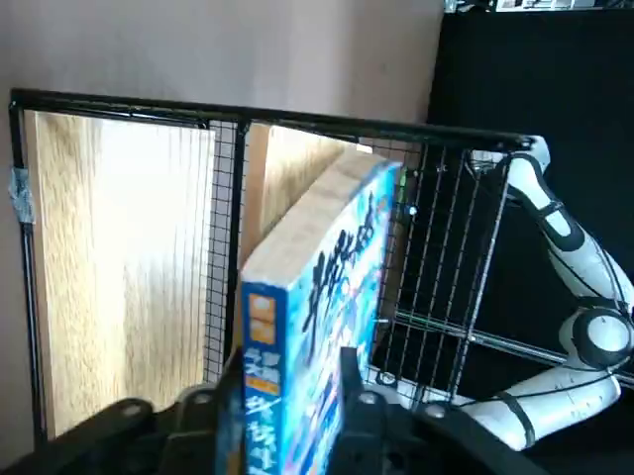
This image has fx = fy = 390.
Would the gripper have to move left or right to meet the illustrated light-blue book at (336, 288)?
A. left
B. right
B
